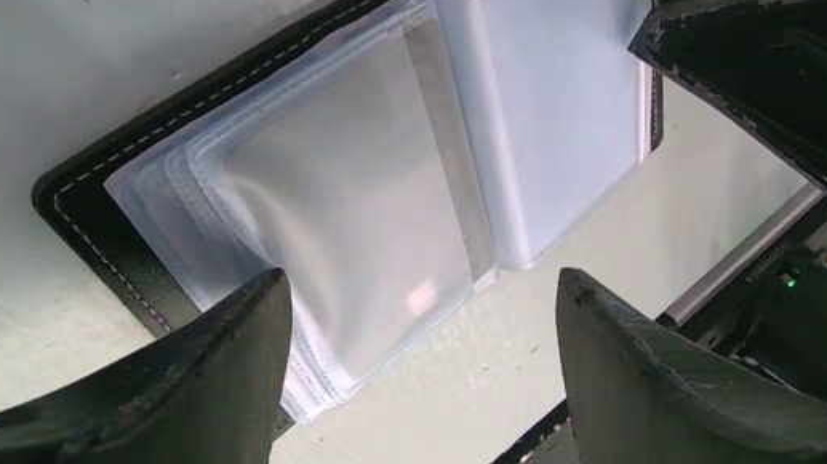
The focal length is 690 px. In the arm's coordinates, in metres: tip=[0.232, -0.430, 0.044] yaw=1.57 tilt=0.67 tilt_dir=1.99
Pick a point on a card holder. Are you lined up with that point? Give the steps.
Card holder: pixel (384, 157)
Going straight down, the gripper lands at: (364, 228)
Offset right in the picture ≈ 0.008 m
Offset up in the picture ≈ 0.016 m
Picture right, in the arm's axes = (cos(yaw), sin(yaw)) = (cos(1.57), sin(1.57)) = (0.001, 1.000)
Picture up, in the arm's axes = (-sin(yaw), cos(yaw)) = (-1.000, 0.001)
Move = offset right × picture right + offset up × picture up = 0.008 × (0.001, 1.000) + 0.016 × (-1.000, 0.001) = (-0.016, 0.008) m
New position = tip + move = (0.232, -0.430) + (-0.016, 0.008) = (0.216, -0.422) m
Distance to move = √((-0.016)² + 0.008²) = 0.018 m
Lined up (within 0.02 m)? 0.018 < 0.02, so yes
